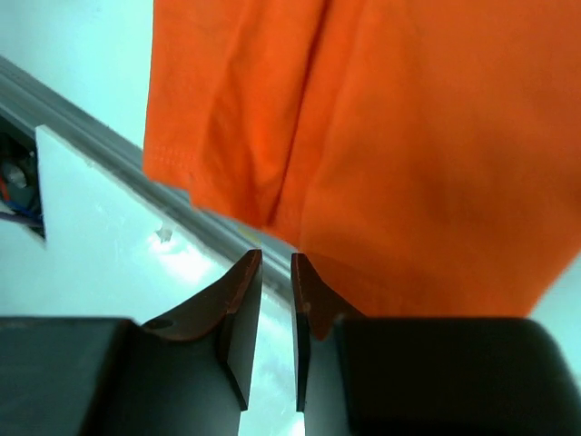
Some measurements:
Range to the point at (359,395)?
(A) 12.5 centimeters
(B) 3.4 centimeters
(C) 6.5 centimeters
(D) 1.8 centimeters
(B)
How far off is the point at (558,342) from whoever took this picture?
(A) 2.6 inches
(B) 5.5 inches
(B)
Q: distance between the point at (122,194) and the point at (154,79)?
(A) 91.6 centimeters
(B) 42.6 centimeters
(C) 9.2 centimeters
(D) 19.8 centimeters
(C)
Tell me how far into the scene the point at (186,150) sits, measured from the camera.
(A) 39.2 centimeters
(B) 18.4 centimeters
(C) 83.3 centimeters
(B)
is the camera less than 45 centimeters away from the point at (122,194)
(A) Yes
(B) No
(A)
